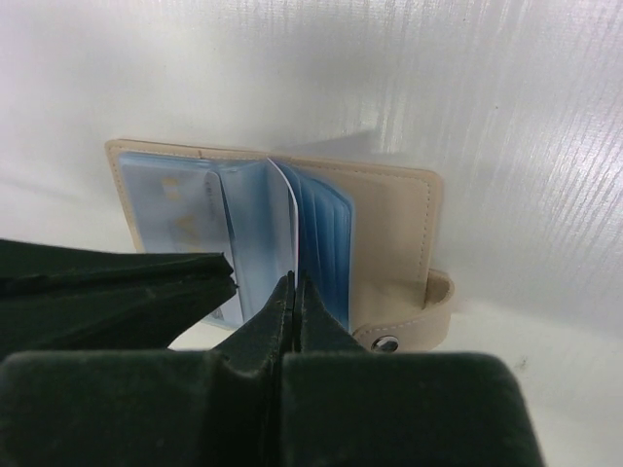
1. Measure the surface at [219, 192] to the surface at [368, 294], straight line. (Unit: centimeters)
8.0 cm
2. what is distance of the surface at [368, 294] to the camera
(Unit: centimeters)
16.7 cm
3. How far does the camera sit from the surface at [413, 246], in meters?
0.150 m
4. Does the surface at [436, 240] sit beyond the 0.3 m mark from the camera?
no
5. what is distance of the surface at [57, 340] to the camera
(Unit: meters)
0.096 m
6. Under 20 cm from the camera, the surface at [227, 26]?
yes
